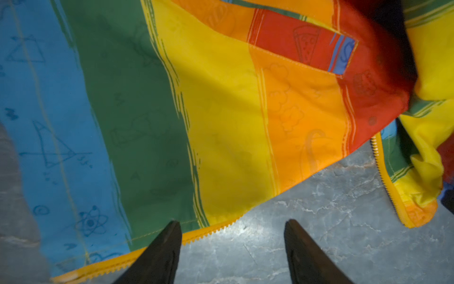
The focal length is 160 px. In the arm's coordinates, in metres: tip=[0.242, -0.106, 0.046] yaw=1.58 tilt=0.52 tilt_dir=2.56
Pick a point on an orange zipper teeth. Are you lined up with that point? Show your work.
Orange zipper teeth: at (405, 221)
Spot straight below the gripper: (215, 208)
Gap right in the image ~ 0.240 m
Gap up in the image ~ -0.049 m
Image right, in the arm's axes = (cos(yaw), sin(yaw)) = (cos(1.58), sin(1.58)) = (-0.009, 1.000)
Image up, in the arm's axes = (-sin(yaw), cos(yaw)) = (-1.000, -0.009)
Move = gap right * image right + gap up * image up = 0.240 * (-0.009, 1.000) + (-0.049) * (-1.000, -0.009) = (0.047, 0.240) m
Target = tip + move = (0.242, -0.106) + (0.047, 0.240) = (0.289, 0.134) m
Distance to move = sqrt(0.047**2 + 0.240**2) = 0.245 m
Lined up (within 0.02 m)? 0.245 >= 0.02, so no
